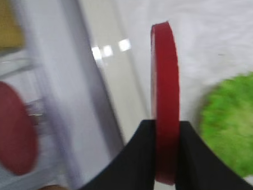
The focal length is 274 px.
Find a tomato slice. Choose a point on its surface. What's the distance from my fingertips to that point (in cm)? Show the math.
Where the fingertips would meet: pixel (167, 140), depth ≈ 12.1 cm
Tomato slice: pixel (165, 118), depth ≈ 10.1 cm
Forward = object depth - fingertip depth = 10.1 - 12.1 = -2.0 cm
Right of the fingertips ≈ -0.1 cm
Down from the fingertips ≈ -1.3 cm
Straight-line distance = sqrt(forward^2 + right^2 + down^2) = sqrt((-2.0)^2 + (-0.1)^2 + (-1.3)^2) = 2.4 cm
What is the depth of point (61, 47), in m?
0.286
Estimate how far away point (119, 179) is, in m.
0.072
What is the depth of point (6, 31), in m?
0.254
